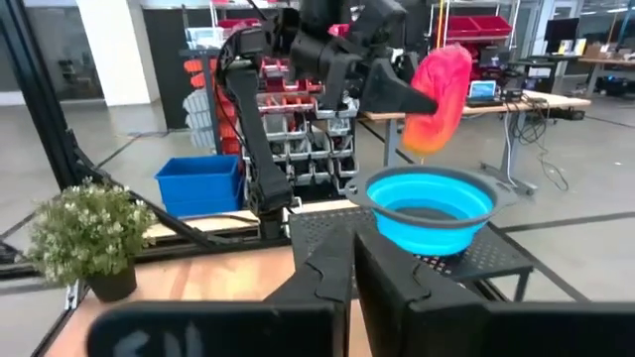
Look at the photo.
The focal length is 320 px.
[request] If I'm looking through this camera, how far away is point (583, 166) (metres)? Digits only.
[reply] 3.210
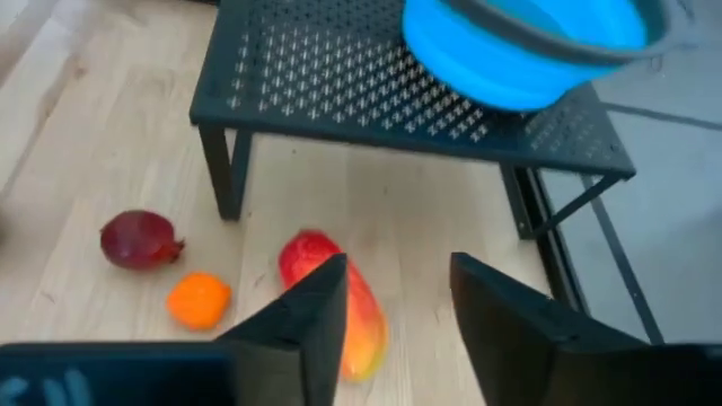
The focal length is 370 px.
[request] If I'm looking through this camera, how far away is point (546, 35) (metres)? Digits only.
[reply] 0.188
